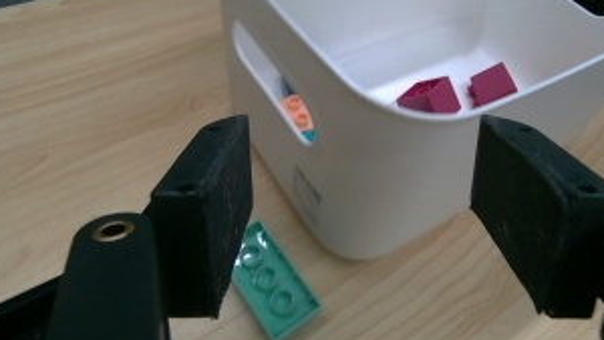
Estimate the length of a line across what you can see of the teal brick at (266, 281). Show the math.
True size ~ 3.2 cm
Edge pixels: (243, 298), (291, 264)
Size in the image = sqrt((291 - 243)**2 + (298 - 264)**2) = 59 px
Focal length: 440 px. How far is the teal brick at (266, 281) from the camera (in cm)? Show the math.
Distance = focal length * true size / size in the image = 440 * 3.2 / 59 = 23.9 cm
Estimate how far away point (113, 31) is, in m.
0.374
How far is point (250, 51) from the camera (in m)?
0.315
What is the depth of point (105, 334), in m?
0.050
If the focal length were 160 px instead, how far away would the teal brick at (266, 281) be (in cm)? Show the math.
Distance = focal length * true size / size in the image = 160 * 3.2 / 59 = 8.7 cm
